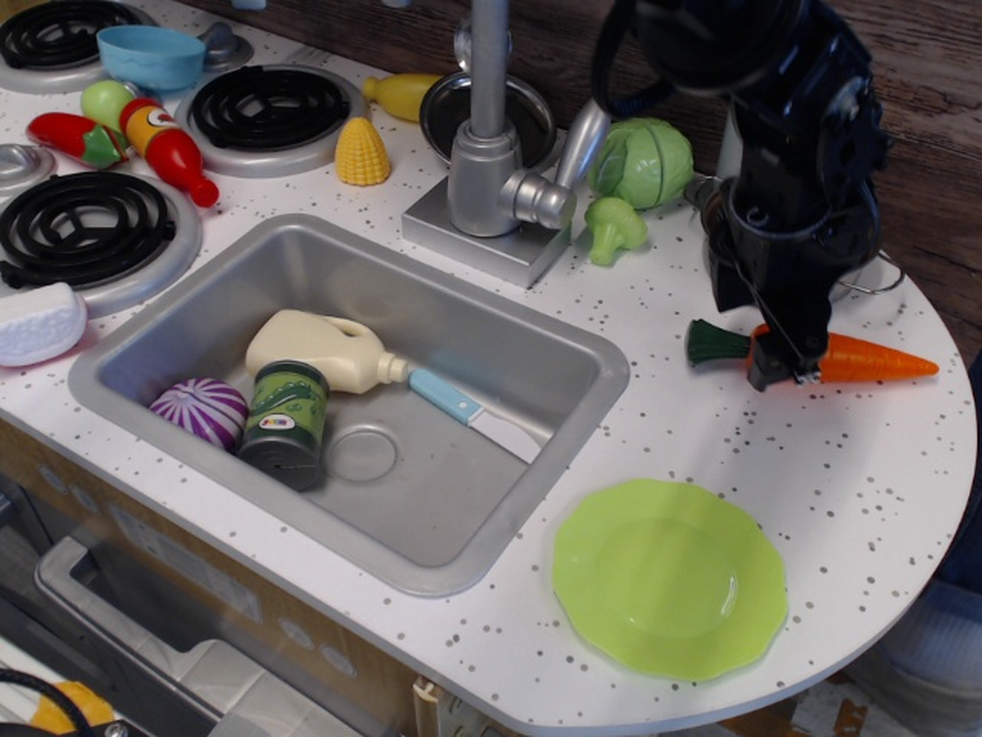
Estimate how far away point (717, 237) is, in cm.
44.7
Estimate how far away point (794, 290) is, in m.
0.407
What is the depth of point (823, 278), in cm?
40.8
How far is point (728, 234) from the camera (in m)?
0.445
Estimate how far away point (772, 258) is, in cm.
38.9
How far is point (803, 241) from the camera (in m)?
0.384
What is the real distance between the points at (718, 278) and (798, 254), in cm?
7.6
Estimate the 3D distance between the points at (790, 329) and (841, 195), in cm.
6.4
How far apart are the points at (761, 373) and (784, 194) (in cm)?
10.1
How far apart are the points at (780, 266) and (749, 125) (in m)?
0.065
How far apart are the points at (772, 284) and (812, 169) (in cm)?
7.3
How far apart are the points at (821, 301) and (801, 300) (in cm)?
0.8
